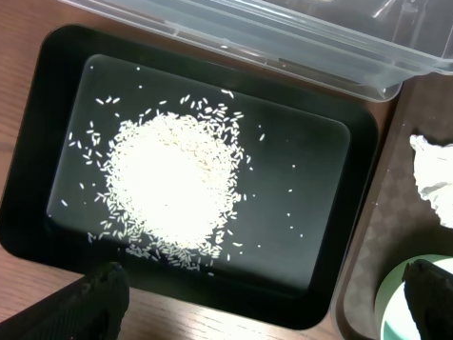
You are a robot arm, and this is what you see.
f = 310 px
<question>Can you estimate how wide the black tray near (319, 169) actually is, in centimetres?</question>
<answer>I'd say 27.7cm.</answer>
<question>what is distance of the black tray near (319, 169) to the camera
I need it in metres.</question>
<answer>The camera is 0.278m from the black tray near (319, 169).</answer>
